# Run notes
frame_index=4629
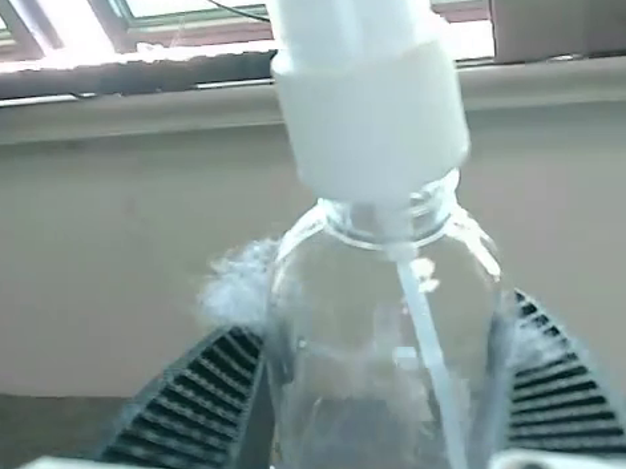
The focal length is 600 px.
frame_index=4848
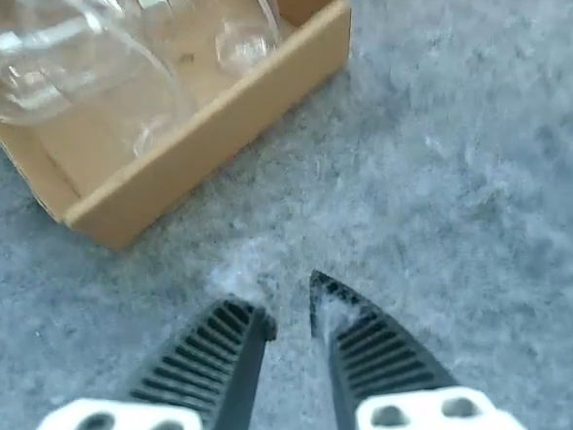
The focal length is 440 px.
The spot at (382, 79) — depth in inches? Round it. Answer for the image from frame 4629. 3 inches
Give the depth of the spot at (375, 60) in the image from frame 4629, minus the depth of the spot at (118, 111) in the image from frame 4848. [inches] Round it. -6 inches
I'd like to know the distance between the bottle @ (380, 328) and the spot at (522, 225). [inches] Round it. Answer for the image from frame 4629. 16 inches
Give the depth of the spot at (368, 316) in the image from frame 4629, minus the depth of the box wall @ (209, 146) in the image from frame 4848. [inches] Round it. -3 inches
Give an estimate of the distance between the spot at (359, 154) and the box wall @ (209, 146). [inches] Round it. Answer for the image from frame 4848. 3 inches
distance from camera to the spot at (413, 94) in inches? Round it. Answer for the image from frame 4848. 8 inches
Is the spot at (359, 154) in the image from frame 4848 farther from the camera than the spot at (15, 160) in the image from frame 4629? nope
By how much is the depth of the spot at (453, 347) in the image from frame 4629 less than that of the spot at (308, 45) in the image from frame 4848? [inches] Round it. 3 inches
